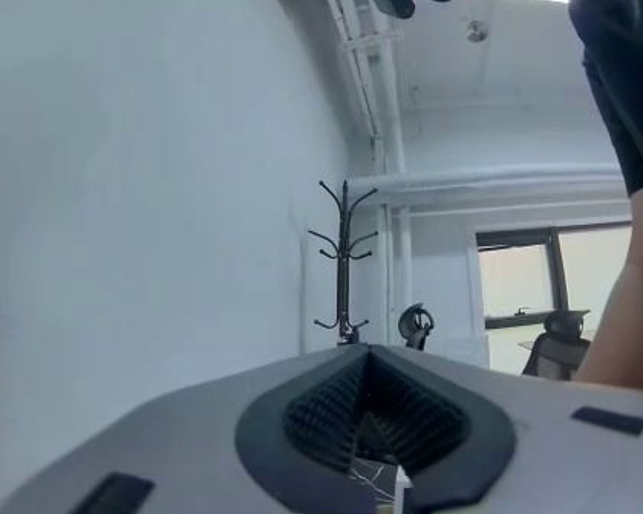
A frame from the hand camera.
Prompt: What's the distance between the coat stand @ <342, 262> and the spot at pixel <262, 309>? Reply in plain English.
Response: Around 1.4 feet.

Prompt: What's the distance between the spot at pixel <155, 224> and the spot at pixel <504, 260>? Reply in plain English.
Response: Around 8.4 feet.

Prompt: What's the distance between the spot at pixel <550, 217> and the spot at pixel <499, 158>? Reply in plain English.
Response: Around 2.8 feet.

Prompt: What's the distance between the spot at pixel <535, 266> and the spot at pixel <559, 98>? Reply in plain English.
Response: Around 6.6 feet.

Prompt: Give me the range from the camera to the spot at pixel <155, 224>. Reply in plain English.
Response: Maybe 1.7 feet.

